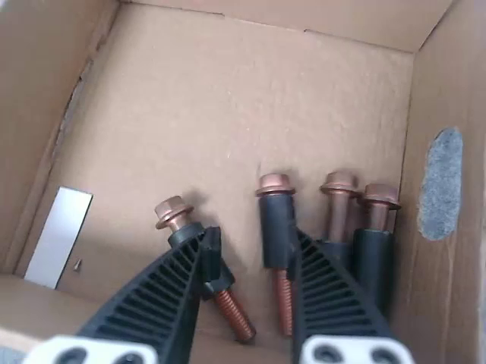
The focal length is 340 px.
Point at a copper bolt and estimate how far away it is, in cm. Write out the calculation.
Location: (339, 186)
Opposite edges: (338, 171), (338, 242)
Size in pixels = 242 - 171 = 71 px
Real size ~ 3.4 cm
Distance from the camera = focal length * real size / size in pixels = 340 * 3.4 / 71 = 16.3 cm
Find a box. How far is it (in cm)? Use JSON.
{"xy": [139, 102], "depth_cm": 19.0}
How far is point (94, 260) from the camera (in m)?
0.169
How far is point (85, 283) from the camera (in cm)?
16.6
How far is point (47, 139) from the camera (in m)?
0.177
